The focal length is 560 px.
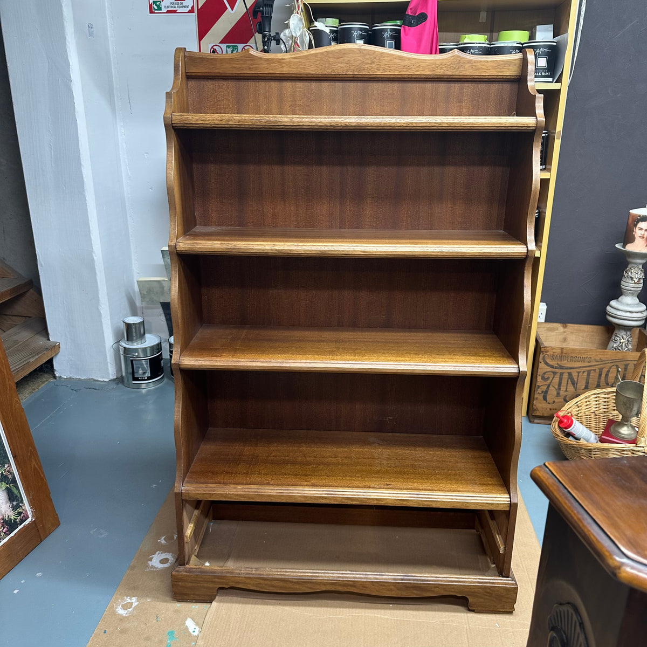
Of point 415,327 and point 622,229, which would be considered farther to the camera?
point 622,229

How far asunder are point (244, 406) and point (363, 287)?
0.62m

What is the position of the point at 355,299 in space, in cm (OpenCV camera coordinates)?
(11, -8, 190)

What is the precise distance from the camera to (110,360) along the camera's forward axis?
3258mm

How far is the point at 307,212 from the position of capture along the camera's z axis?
71.9 inches

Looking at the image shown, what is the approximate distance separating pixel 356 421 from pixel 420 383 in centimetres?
28

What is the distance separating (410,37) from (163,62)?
1.43 m

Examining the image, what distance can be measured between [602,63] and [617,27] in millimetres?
161

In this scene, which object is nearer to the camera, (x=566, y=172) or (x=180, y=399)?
(x=180, y=399)

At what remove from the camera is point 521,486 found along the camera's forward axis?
2.34 m

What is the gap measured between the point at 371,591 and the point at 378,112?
4.90 ft

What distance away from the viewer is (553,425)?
2.46 metres

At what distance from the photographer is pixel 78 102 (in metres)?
2.82

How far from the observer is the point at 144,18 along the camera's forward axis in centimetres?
299

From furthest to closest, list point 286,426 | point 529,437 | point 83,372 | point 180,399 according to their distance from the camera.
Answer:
point 83,372, point 529,437, point 286,426, point 180,399

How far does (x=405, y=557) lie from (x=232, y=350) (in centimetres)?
94

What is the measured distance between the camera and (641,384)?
7.34 ft

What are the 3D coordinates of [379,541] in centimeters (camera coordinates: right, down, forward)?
(20, 79, 201)

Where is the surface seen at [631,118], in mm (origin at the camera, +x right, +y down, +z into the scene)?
(1529, -1015, 2758)

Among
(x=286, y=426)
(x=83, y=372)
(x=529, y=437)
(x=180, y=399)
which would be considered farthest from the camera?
(x=83, y=372)

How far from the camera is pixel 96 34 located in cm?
290

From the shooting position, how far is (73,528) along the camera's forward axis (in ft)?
6.87

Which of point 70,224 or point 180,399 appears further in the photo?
point 70,224
